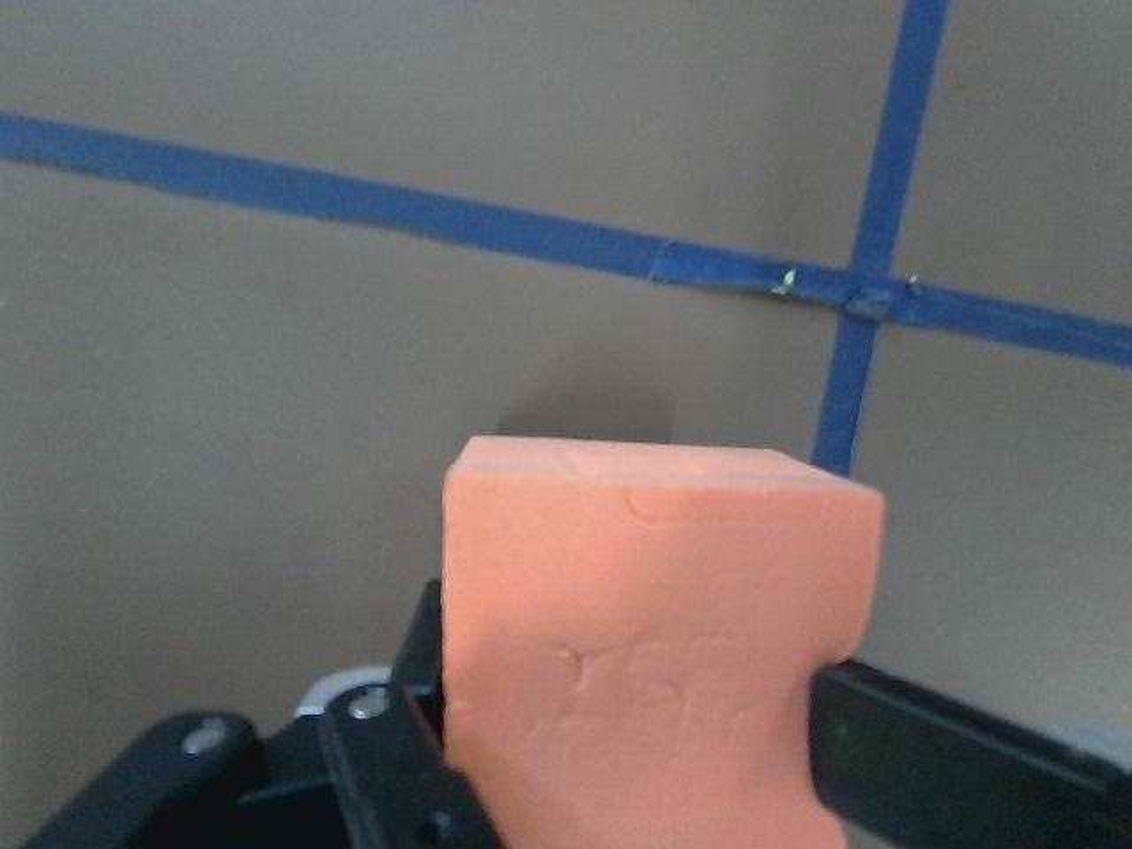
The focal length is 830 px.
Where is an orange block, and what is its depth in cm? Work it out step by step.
Pixel: (650, 600)
Edge pixels: (444, 641), (852, 648)
Size in pixels = √((852 − 444)² + (648 − 641)²) = 408 px
Real size ≈ 6.3 cm
Distance = focal length × real size ÷ size in pixels = 830 × 6.3 ÷ 408 = 12.8 cm
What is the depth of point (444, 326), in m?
0.181
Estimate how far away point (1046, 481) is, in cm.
20.0
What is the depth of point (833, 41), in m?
0.187
